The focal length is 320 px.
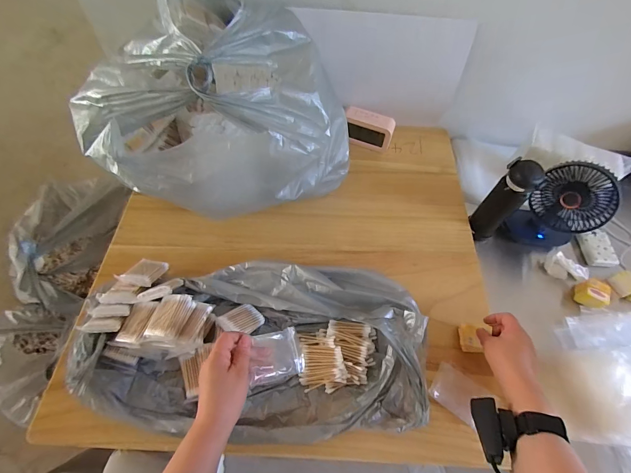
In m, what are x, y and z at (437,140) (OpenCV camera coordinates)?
(0.328, -0.258, 0.865)

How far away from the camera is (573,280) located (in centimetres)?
72.9

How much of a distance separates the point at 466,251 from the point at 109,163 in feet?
2.288

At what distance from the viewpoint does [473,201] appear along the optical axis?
82.0cm

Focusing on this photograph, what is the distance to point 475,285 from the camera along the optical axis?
65.4cm

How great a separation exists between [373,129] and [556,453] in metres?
0.679

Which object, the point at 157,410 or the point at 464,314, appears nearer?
the point at 157,410

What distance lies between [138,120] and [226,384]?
0.416 meters

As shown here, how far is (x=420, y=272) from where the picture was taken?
2.182 feet

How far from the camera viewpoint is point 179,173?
47.0 centimetres

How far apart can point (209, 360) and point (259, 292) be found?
0.624ft

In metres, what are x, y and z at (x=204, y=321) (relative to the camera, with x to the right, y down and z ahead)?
(-0.187, 0.144, 0.545)

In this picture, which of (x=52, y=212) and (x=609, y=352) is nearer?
(x=609, y=352)

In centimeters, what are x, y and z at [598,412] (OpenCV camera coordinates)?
(38.7, 24.0, 44.1)

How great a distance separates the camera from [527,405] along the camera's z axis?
423 millimetres

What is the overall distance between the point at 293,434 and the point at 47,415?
15.37 inches

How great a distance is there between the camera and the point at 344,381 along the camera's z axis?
0.533 metres

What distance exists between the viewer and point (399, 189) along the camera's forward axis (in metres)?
0.782

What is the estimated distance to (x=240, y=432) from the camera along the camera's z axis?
0.474 meters

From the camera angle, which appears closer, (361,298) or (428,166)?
(361,298)

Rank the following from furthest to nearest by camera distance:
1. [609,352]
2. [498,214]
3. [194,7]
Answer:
[498,214]
[194,7]
[609,352]

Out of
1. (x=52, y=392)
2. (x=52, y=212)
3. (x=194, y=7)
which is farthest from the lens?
(x=52, y=212)

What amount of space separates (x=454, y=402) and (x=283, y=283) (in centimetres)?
35.4
